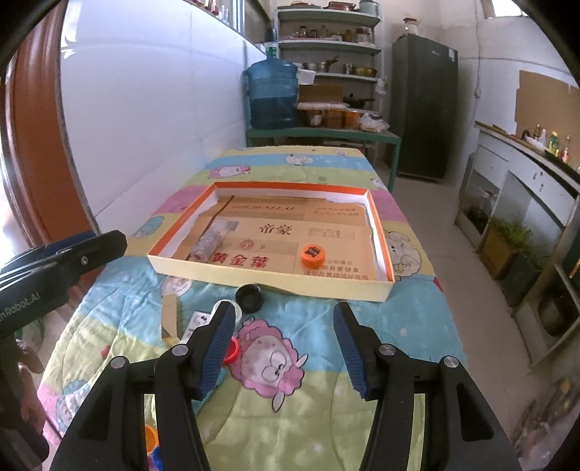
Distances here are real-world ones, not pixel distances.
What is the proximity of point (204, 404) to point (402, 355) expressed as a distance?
16.6 cm

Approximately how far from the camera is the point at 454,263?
0.985 meters

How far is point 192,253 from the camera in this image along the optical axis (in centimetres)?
27.6

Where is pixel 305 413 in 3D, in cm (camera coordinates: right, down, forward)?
(1.5, 13.3, 14.3)

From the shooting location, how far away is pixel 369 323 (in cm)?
20.8

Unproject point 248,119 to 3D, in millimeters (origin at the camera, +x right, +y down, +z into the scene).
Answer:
(-201, -681, 1035)

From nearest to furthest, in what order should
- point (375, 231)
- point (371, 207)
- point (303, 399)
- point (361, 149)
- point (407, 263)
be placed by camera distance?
point (303, 399) → point (407, 263) → point (375, 231) → point (371, 207) → point (361, 149)

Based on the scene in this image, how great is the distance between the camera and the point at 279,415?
143 millimetres

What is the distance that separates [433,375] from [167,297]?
0.807 feet

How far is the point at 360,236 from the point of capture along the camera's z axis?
1.032 ft

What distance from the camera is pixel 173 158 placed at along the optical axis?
463 mm

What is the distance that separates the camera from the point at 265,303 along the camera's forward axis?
23.2 cm

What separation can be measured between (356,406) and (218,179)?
53.4 centimetres

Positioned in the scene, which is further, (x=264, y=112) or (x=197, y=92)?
(x=264, y=112)

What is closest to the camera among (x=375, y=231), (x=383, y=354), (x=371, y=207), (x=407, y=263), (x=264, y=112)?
(x=383, y=354)

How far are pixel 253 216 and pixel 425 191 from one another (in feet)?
6.296

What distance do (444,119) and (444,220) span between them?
3.527 feet

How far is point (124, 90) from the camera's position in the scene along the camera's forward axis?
0.819ft

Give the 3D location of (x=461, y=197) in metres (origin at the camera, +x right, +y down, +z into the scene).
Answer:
(1.352, -0.388, 1.304)

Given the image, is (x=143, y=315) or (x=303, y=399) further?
(x=143, y=315)

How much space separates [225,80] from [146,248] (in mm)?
754

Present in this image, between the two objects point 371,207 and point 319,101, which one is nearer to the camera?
point 371,207

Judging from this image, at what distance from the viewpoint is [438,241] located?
3.739 ft
